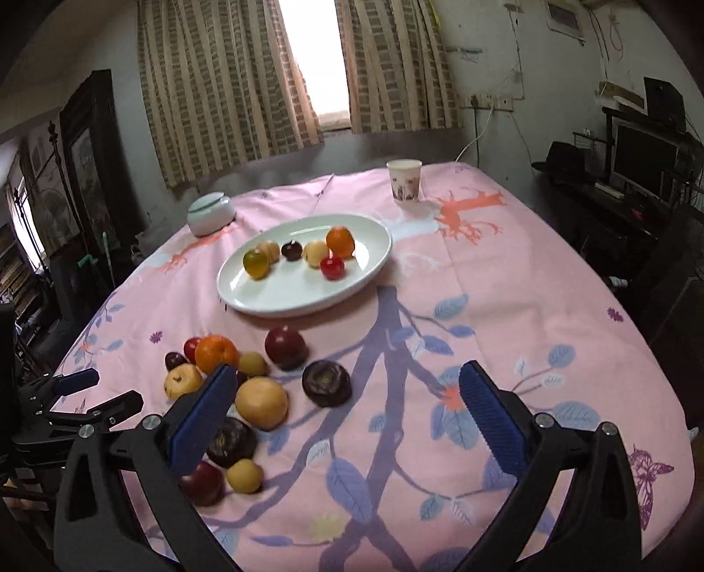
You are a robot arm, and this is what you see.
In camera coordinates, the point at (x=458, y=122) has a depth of 91.7 cm.
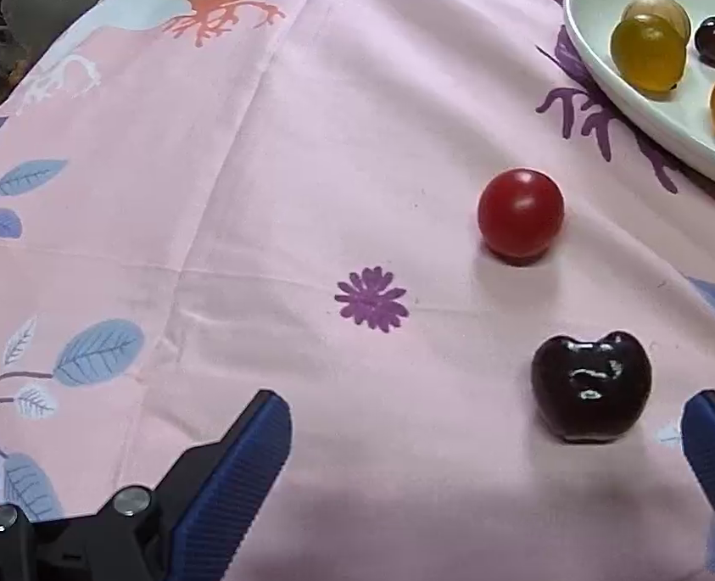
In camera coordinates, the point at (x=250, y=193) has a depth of 22.1 cm.
